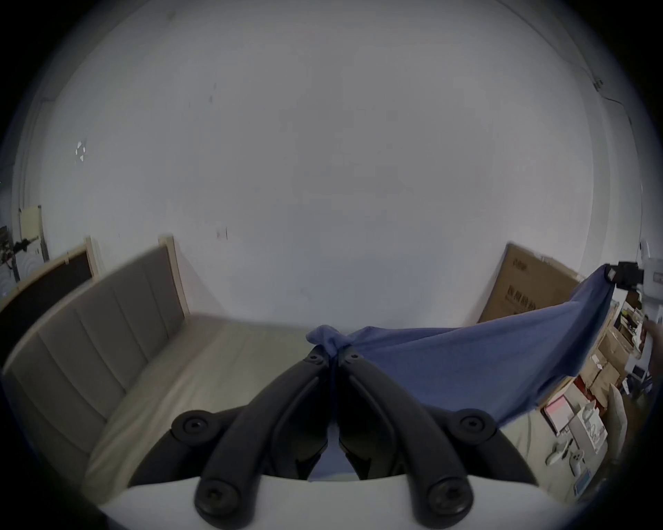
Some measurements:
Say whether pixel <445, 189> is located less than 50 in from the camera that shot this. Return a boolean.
true
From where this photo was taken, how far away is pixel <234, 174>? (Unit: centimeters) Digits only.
58
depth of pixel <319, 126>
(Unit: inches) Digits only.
21
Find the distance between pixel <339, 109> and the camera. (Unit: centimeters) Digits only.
51
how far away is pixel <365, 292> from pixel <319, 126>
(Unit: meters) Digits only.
0.62
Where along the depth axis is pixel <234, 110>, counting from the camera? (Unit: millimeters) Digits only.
488
